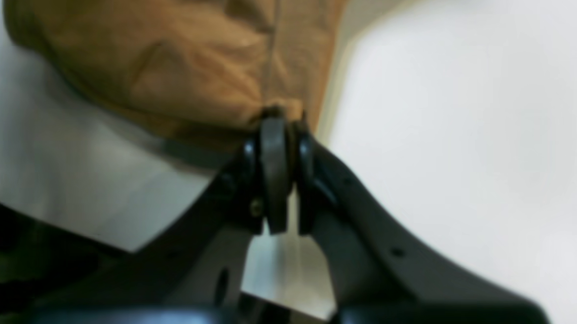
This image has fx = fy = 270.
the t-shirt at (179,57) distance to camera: 0.12 metres
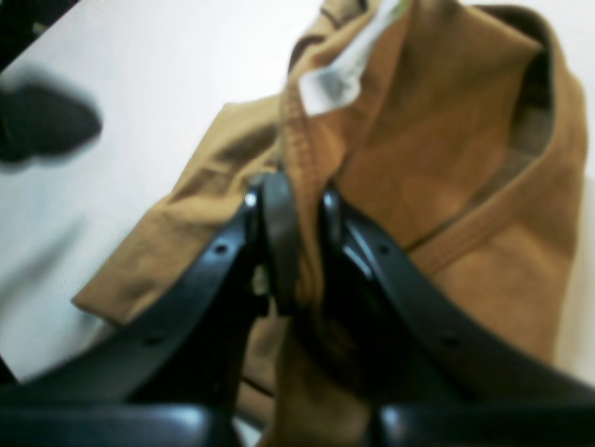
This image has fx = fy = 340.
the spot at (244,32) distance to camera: 0.34 metres
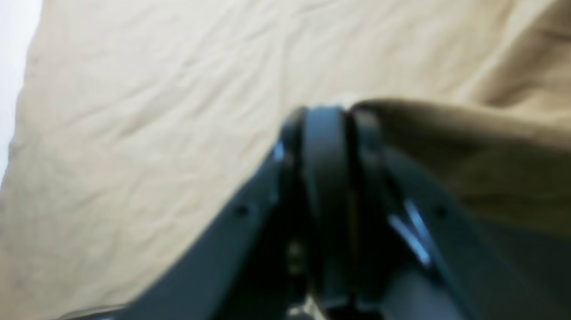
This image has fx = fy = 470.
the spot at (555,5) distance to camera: 0.19 metres
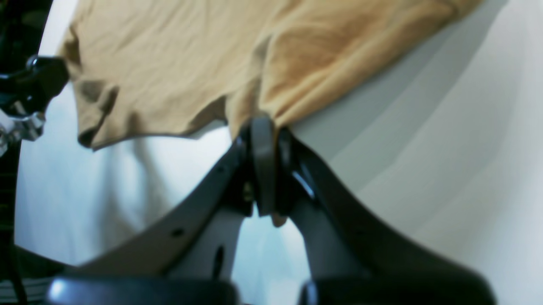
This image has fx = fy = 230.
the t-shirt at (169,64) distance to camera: 0.26 metres
